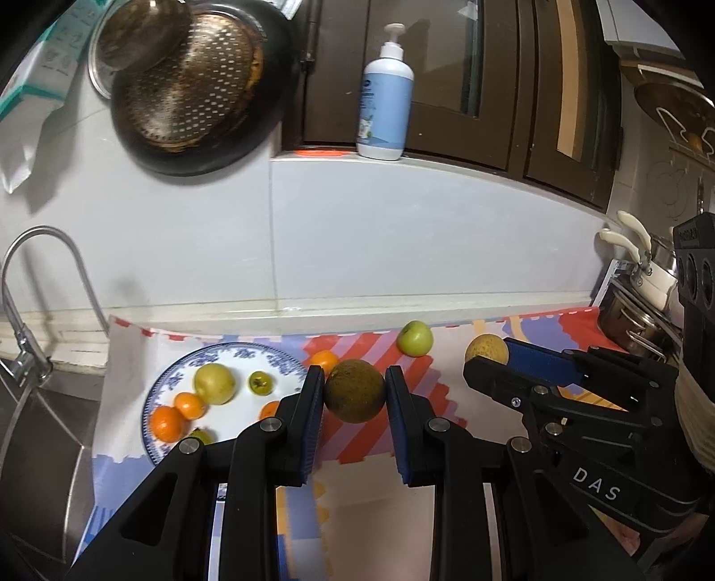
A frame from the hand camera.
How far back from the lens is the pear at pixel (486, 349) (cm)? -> Roughly 14.3 centimeters from the viewpoint.
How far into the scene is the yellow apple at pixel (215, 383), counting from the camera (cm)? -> Looks like 26.2 centimeters.
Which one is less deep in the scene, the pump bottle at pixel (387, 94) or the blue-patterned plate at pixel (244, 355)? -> I'd say the pump bottle.
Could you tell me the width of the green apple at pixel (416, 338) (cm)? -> It's about 4.8 centimeters across.
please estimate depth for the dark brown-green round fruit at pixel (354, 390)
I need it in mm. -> 109 millimeters from the camera.
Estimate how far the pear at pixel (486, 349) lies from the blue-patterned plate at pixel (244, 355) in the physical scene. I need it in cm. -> It comes to 30.2 centimeters.
